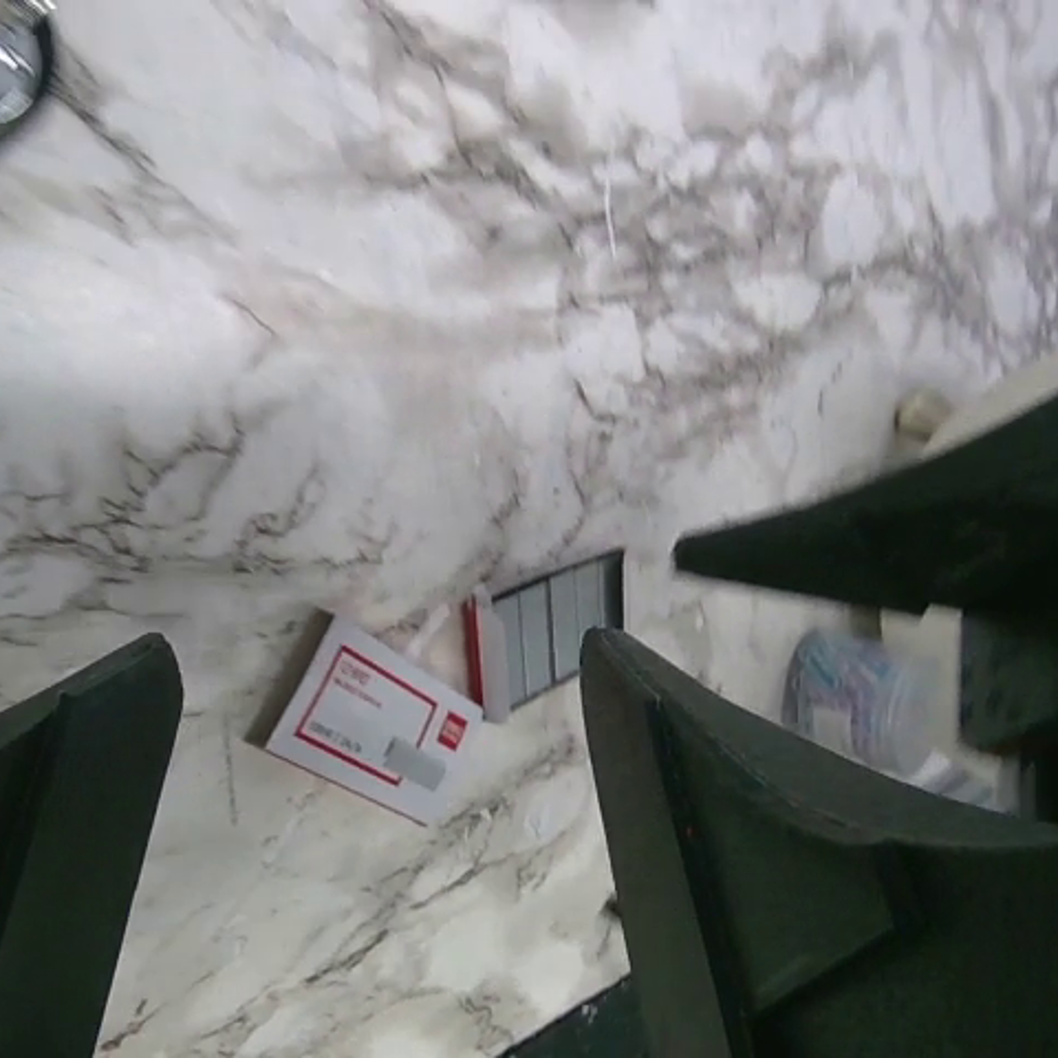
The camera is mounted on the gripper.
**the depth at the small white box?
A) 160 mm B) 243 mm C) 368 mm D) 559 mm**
B

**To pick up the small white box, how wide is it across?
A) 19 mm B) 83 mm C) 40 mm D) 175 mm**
C

